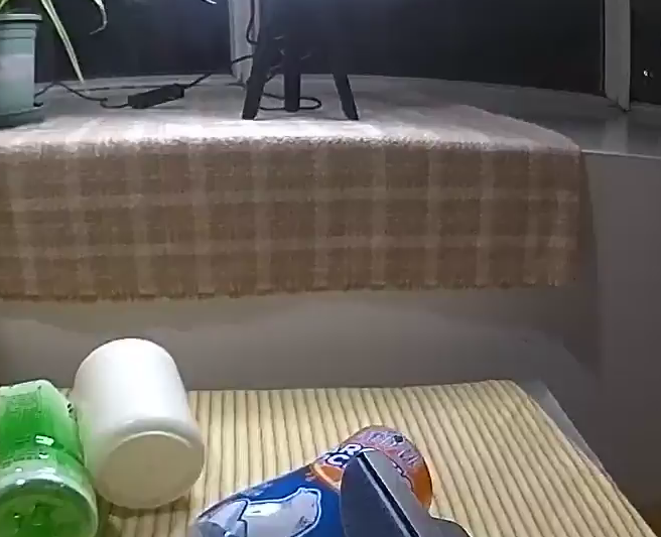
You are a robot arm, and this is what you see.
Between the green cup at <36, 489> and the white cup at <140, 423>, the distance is 7.0 cm.
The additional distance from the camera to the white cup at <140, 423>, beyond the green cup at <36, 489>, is 5.5 cm.
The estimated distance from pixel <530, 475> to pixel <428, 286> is 19.3 cm.
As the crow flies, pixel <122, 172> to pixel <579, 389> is 50.3 cm.
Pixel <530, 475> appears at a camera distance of 40.2 cm.
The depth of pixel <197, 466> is 33.7 cm.
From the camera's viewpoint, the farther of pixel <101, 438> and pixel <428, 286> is pixel <428, 286>.
